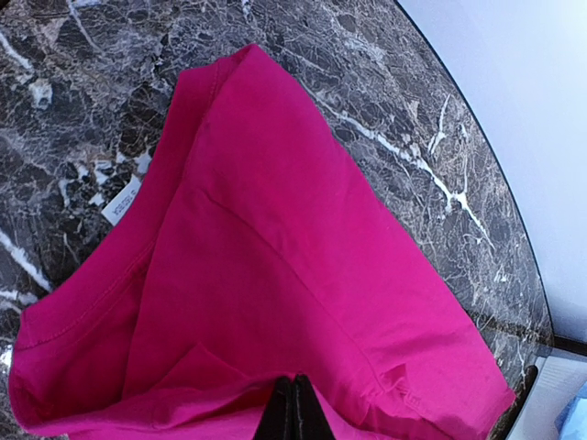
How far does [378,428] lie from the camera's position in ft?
0.691

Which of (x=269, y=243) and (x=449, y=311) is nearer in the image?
(x=269, y=243)

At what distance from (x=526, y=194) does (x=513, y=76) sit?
19.0 centimetres

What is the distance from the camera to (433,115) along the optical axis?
239 mm

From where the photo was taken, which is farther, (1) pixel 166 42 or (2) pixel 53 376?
(1) pixel 166 42

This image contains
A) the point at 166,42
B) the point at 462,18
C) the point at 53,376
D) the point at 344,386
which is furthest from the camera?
the point at 462,18

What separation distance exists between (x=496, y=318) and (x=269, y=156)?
37.6 centimetres

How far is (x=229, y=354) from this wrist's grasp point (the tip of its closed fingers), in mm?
70

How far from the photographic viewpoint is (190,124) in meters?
0.139

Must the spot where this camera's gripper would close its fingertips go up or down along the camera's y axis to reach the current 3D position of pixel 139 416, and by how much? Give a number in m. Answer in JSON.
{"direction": "down", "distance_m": 0.043}

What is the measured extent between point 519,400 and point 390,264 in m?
0.644

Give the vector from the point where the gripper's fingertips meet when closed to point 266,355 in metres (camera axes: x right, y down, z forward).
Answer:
(-0.013, 0.020, 0.070)

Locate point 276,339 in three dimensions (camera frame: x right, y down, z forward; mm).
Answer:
(-5, 65, 165)

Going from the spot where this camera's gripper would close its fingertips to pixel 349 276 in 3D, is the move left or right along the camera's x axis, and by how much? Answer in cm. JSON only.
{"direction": "right", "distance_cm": 3.7}

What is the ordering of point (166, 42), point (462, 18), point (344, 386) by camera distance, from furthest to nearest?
1. point (462, 18)
2. point (344, 386)
3. point (166, 42)

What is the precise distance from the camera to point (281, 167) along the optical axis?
0.510 ft

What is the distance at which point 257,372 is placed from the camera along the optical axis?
0.159 m

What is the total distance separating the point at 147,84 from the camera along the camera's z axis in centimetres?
13.9

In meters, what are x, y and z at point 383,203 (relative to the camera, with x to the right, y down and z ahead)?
(0.070, -0.012, 0.215)

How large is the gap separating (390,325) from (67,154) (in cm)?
22.9

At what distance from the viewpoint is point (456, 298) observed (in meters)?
0.274

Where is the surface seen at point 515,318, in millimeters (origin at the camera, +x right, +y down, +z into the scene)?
(349, 148, 375)

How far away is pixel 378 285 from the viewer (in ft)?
0.667

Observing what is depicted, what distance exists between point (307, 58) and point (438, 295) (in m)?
0.212

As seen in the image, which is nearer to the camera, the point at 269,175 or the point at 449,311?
the point at 269,175

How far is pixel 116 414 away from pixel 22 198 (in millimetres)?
114

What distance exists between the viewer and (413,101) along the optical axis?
0.741 feet
